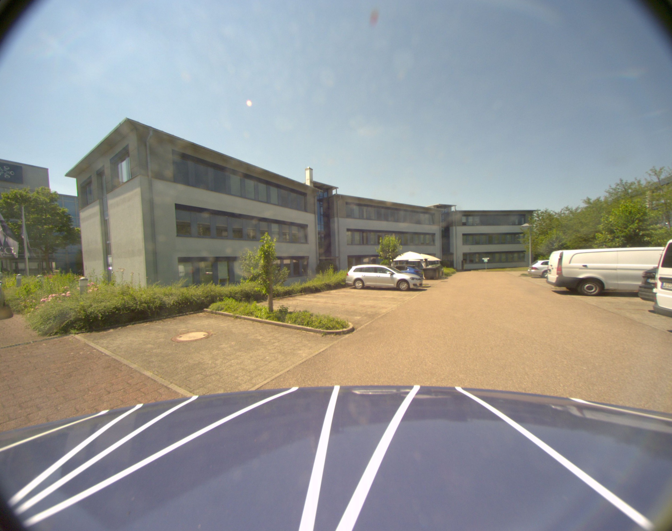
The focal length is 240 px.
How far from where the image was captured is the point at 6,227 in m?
17.5

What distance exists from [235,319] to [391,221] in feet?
94.1

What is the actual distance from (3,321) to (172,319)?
209 inches

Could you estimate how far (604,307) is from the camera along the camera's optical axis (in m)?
7.84

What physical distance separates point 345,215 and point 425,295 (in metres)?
18.2

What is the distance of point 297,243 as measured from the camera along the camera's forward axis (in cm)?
2299

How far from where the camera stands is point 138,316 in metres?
6.24

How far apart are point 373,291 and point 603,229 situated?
36.8ft

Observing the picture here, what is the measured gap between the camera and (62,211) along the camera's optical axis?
2834cm

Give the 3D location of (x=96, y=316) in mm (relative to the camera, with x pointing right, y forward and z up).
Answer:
(-5645, 5538, -1140)

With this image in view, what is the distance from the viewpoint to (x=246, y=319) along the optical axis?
21.9 feet

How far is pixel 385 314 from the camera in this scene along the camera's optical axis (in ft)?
26.2

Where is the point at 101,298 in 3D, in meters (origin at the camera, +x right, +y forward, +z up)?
(-6.56, 6.56, -0.85)

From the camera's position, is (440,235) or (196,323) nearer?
(196,323)

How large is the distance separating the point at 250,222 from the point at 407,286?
42.9ft

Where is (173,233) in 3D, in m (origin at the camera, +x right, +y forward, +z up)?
(-9.67, 13.93, 2.03)

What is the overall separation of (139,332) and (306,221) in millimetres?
19107

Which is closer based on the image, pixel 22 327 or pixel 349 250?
pixel 22 327

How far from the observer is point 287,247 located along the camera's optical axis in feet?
71.1

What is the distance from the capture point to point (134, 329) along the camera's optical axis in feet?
19.7

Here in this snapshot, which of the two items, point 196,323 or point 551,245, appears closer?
point 196,323

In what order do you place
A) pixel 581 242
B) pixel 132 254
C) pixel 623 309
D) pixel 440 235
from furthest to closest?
pixel 440 235, pixel 581 242, pixel 132 254, pixel 623 309

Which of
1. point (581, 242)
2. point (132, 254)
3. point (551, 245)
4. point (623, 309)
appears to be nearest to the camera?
point (623, 309)
